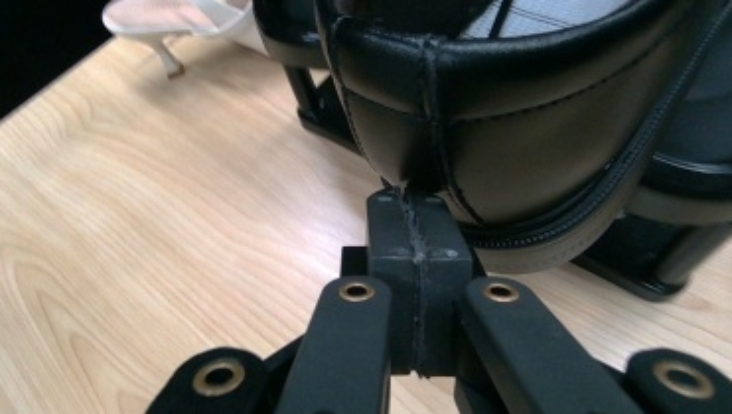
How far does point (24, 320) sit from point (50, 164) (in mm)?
144

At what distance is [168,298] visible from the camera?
27.5 centimetres

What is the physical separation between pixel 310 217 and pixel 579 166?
8.20 inches

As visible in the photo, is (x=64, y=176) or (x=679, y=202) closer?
(x=679, y=202)

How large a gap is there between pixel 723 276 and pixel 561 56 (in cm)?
22.0

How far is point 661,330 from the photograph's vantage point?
8.34 inches

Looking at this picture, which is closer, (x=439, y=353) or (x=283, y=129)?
(x=439, y=353)

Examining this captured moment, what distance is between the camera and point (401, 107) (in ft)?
0.280

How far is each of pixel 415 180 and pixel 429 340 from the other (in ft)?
0.136

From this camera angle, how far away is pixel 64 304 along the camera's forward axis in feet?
0.943

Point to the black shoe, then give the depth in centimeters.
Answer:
(504, 131), 8.4 centimeters

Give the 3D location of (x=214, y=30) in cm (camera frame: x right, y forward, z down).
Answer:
(-12.0, 33.6, -14.0)

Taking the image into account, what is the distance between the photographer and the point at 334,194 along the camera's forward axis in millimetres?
293

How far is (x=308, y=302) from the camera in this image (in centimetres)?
25.5

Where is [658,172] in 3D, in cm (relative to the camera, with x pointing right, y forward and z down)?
(9.8, 14.2, -1.2)

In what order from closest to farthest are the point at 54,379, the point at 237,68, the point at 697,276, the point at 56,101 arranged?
the point at 697,276 < the point at 54,379 < the point at 237,68 < the point at 56,101

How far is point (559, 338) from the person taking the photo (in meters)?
0.063

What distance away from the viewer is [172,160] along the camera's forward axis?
13.35 inches
